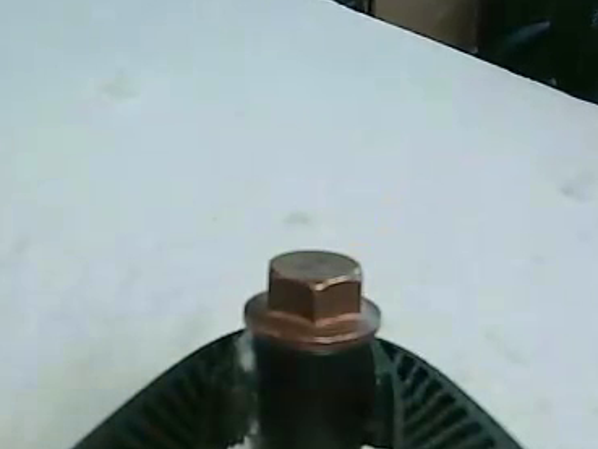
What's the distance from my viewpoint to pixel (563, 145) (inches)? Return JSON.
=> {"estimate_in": 15.0}
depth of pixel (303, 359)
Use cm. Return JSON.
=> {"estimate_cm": 11.5}
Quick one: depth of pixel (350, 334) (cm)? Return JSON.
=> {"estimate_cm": 11.6}
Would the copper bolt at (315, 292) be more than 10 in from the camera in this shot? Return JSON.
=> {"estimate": false}
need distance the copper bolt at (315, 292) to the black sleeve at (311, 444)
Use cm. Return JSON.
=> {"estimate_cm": 2.6}
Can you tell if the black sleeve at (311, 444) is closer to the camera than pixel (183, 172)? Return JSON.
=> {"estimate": true}
